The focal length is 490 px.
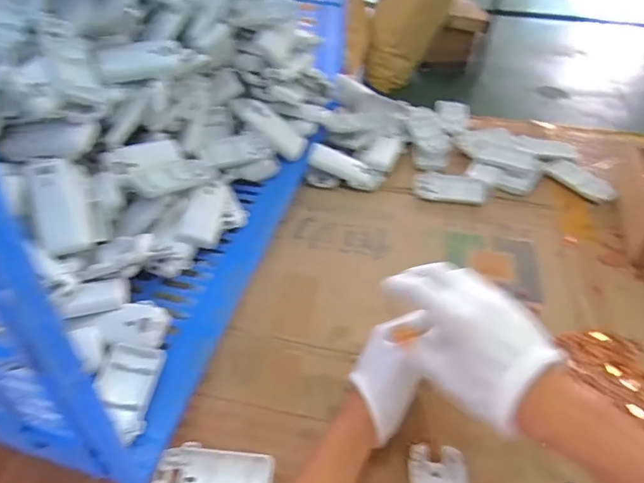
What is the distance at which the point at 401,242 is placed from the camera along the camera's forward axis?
0.617m

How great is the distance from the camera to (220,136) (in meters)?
0.641

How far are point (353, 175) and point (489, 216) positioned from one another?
0.191 m

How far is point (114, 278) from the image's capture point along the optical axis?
0.481 metres

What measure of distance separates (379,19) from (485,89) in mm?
542

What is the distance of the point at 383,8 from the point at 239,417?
1.965 meters

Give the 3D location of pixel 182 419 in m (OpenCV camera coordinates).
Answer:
(-0.126, 0.161, 0.434)

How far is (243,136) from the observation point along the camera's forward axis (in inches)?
25.56

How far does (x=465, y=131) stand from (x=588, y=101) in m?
1.482

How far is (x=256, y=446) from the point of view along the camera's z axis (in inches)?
17.14

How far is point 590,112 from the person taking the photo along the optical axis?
196.8 centimetres

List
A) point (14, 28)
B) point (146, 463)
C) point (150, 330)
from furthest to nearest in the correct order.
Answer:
point (14, 28)
point (150, 330)
point (146, 463)

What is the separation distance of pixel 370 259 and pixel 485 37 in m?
1.819

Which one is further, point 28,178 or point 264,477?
point 28,178

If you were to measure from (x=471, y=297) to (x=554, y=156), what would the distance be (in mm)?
471

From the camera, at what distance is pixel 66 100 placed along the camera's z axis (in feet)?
1.563

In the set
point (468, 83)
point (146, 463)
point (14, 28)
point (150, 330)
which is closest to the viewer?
point (146, 463)

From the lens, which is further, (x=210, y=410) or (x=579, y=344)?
(x=579, y=344)

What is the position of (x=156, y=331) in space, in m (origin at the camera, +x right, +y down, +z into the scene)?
(-0.155, 0.085, 0.454)

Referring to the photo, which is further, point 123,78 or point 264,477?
point 123,78

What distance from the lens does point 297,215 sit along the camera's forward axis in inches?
25.44

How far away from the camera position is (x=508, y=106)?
7.016 ft

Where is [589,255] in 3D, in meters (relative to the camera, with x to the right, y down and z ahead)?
(0.326, 0.018, 0.604)
